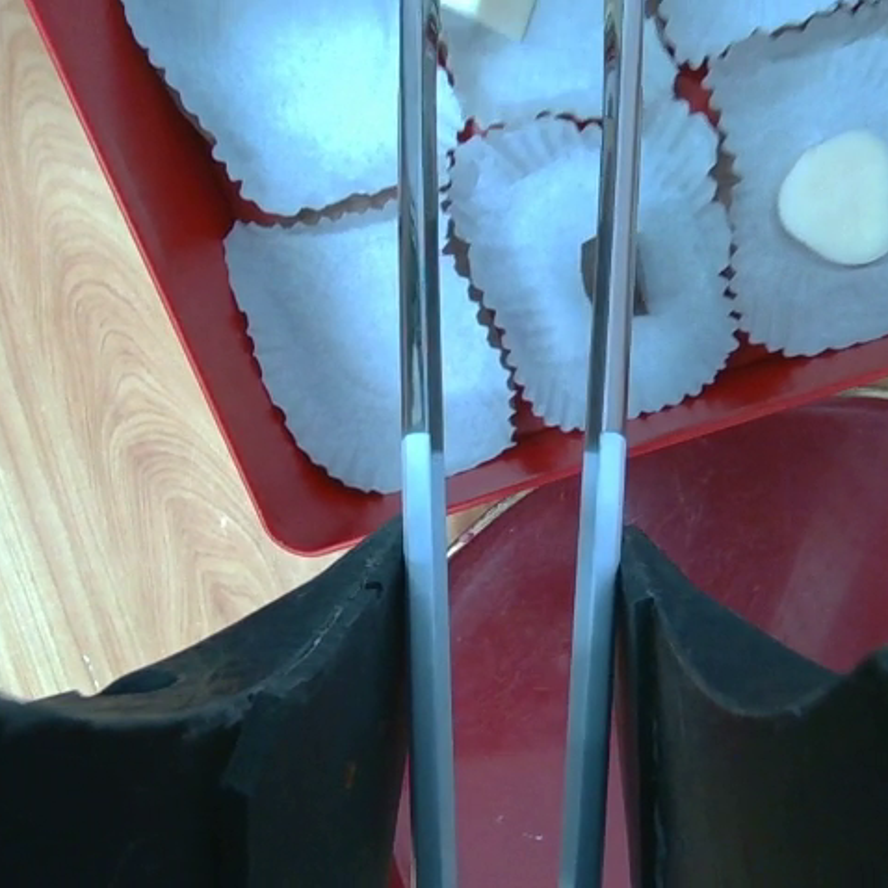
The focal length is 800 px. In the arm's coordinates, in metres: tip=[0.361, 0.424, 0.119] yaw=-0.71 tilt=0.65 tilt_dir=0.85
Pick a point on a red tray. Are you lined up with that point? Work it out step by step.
Red tray: at (181, 205)
Spot straight below the gripper: (527, 441)
Offset right in the image ≈ -0.087 m
Offset up in the image ≈ 0.065 m
Image right, in the arm's axes = (cos(yaw), sin(yaw)) = (cos(-0.71), sin(-0.71)) = (0.758, -0.652)
Image up, in the arm's axes = (-sin(yaw), cos(yaw)) = (0.652, 0.758)
Move = offset right × image right + offset up × image up = -0.087 × (0.758, -0.652) + 0.065 × (0.652, 0.758) = (-0.024, 0.106) m
New position = tip + move = (0.361, 0.424) + (-0.024, 0.106) = (0.337, 0.530) m
Length of the move = √((-0.024)² + 0.106²) = 0.109 m
Lined up (within 0.02 m)? 0.109 ≥ 0.02, so no
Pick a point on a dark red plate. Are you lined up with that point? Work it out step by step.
Dark red plate: at (887, 517)
Spot straight below the gripper: (527, 441)
Offset right in the image ≈ 0.111 m
Offset up in the image ≈ -0.029 m
Image right, in the arm's axes = (cos(yaw), sin(yaw)) = (cos(-0.71), sin(-0.71)) = (0.758, -0.652)
Image up, in the arm's axes = (-sin(yaw), cos(yaw)) = (0.652, 0.758)
Move = offset right × image right + offset up × image up = 0.111 × (0.758, -0.652) + (-0.029) × (0.652, 0.758) = (0.065, -0.094) m
New position = tip + move = (0.361, 0.424) + (0.065, -0.094) = (0.426, 0.330) m
Length of the move = √(0.065² + (-0.094)²) = 0.114 m
Lined up (within 0.02 m)? 0.114 ≥ 0.02, so no
